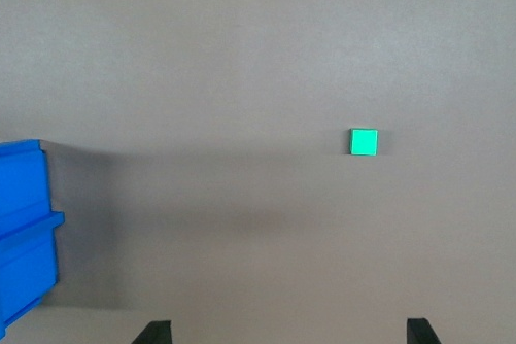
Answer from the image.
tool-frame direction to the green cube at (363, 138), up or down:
up
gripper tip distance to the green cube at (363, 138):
42.8 centimetres
